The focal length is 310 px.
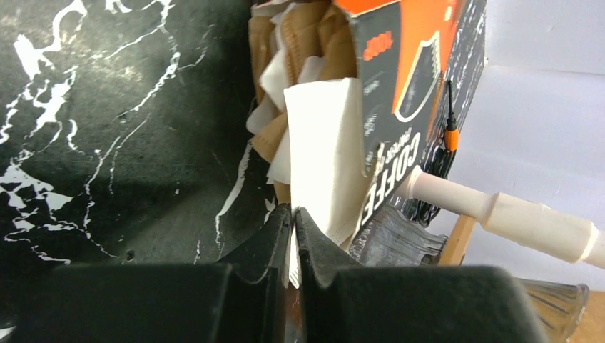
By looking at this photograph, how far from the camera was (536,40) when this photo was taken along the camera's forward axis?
0.664 metres

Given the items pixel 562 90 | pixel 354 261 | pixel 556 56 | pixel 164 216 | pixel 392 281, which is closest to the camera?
pixel 392 281

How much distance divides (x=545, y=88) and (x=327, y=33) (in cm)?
88.3

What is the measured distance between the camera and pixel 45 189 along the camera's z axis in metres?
0.094

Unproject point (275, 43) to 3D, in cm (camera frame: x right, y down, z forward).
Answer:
(-0.9, -5.6, 13.1)

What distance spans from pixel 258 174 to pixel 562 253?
22.4 centimetres

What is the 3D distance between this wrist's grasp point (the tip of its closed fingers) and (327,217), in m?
0.023

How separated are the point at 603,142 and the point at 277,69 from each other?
2.930ft

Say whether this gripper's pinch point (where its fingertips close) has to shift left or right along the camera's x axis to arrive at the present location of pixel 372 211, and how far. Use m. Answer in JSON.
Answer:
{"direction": "right", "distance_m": 0.052}

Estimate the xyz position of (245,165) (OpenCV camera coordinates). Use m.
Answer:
(-0.028, -0.005, 0.165)

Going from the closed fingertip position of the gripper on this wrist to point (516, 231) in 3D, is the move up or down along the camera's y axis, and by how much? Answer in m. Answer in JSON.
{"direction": "down", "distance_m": 0.025}

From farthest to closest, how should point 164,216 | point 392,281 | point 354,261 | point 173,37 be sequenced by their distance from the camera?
1. point 164,216
2. point 173,37
3. point 354,261
4. point 392,281

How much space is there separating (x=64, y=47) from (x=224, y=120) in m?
0.066

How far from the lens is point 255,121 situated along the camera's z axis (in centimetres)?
14.5

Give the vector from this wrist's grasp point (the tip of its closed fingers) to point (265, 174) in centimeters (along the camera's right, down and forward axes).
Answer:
(-1.6, -1.8, 3.2)

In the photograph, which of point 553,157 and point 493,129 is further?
point 493,129

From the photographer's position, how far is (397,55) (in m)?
0.144

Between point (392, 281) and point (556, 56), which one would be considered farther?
point (556, 56)

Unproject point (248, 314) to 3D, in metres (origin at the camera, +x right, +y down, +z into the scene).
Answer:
(-0.008, 0.022, 0.049)

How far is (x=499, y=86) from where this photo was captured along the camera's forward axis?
804mm

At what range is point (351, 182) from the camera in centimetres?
15.8

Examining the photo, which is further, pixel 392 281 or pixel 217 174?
pixel 217 174

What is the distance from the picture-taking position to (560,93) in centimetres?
73.8

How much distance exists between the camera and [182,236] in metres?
0.144

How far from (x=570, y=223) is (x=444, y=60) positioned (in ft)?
0.482

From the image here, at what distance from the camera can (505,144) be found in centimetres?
77.8

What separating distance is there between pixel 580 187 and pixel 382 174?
2.551 ft
